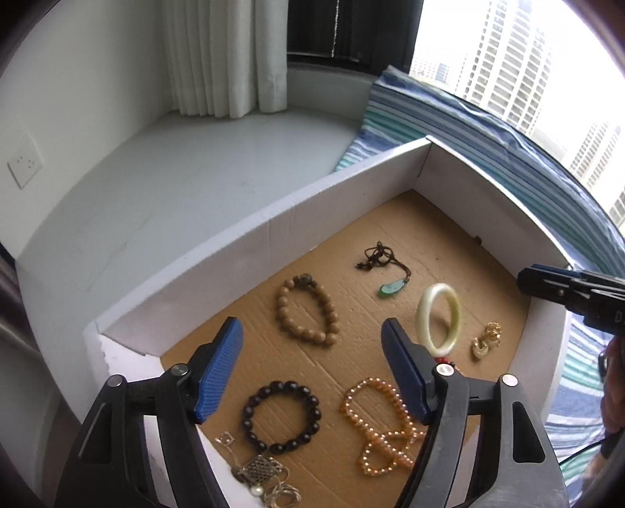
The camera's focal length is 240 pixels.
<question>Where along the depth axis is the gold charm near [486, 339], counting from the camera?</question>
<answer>0.225 m</answer>
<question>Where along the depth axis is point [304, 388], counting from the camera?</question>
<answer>0.194 m</answer>
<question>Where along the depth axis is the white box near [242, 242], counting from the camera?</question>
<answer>0.186 m</answer>
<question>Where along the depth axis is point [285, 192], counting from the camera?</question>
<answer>0.358 m</answer>
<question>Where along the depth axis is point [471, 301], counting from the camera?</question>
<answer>0.261 m</answer>
